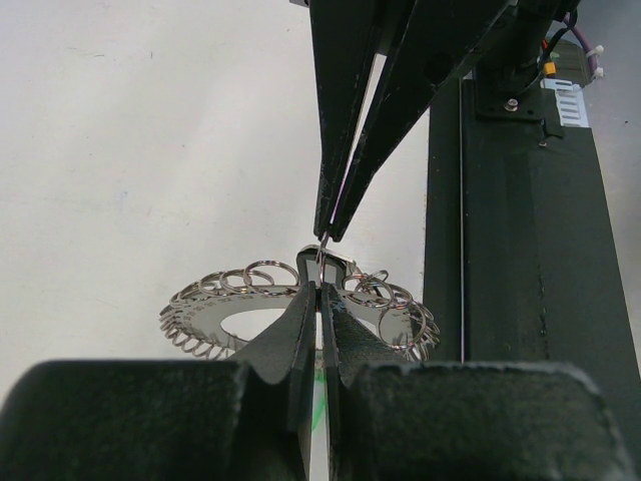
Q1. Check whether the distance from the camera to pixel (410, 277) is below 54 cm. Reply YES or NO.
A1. YES

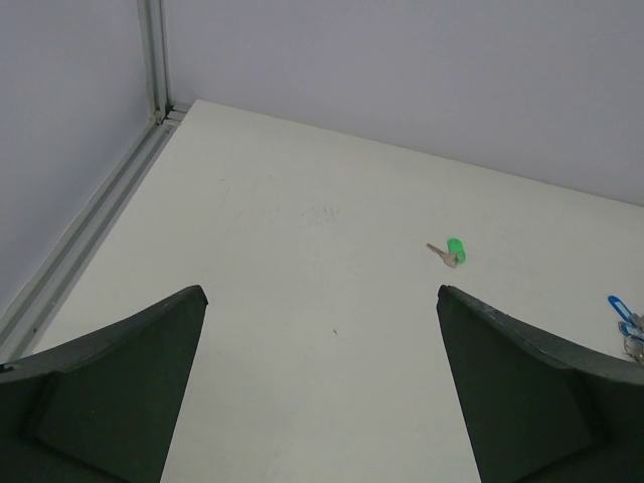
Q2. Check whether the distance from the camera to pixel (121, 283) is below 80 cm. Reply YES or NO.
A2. YES

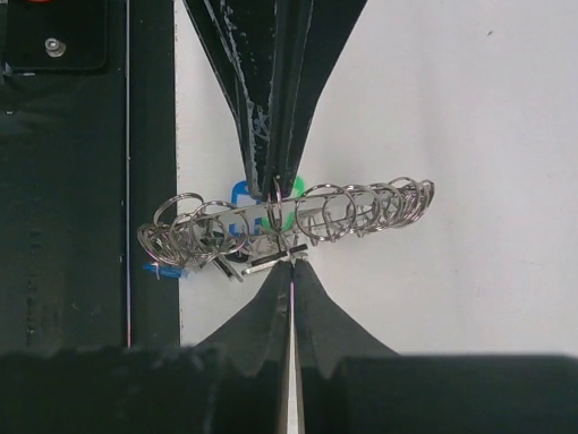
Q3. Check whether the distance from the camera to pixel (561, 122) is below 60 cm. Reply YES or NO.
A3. YES

